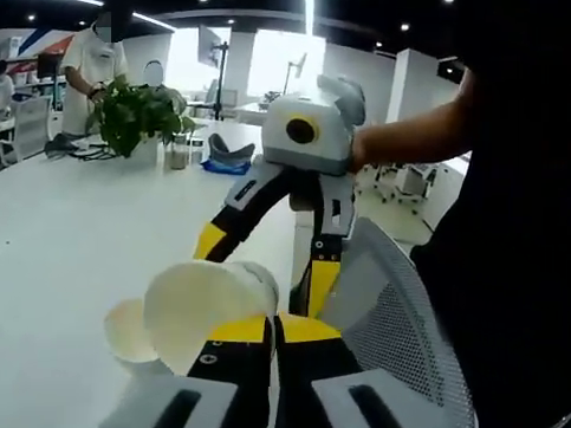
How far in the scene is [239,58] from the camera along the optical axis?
5018 millimetres

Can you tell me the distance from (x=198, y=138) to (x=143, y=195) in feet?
1.199

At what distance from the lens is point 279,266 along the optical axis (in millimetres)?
466

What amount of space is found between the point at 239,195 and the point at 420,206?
378.9 centimetres

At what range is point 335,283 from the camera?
0.556 feet

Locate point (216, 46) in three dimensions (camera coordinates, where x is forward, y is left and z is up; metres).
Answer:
(1.923, 0.635, 1.584)

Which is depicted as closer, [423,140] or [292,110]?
[292,110]

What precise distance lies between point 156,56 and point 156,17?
1.029m

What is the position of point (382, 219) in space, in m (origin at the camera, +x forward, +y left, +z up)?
(2.907, -1.189, -0.077)

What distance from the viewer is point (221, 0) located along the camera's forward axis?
11.565ft

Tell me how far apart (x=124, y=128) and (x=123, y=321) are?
691 millimetres

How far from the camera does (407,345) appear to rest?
0.668 ft

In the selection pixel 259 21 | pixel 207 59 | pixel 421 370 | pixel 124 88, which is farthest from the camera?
pixel 259 21

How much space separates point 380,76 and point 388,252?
607.0cm

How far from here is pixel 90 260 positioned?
1.138ft

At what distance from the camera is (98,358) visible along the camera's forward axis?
0.679ft

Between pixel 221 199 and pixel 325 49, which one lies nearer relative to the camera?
pixel 221 199

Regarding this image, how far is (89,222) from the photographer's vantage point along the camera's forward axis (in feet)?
1.437

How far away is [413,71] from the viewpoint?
4126mm

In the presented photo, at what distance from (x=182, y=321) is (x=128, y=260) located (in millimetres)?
359

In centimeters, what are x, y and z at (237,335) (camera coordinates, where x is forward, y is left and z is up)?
(9.1, 1.9, -4.9)

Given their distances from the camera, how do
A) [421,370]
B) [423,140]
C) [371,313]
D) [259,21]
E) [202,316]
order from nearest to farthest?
[202,316]
[421,370]
[371,313]
[423,140]
[259,21]

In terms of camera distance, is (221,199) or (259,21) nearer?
(221,199)
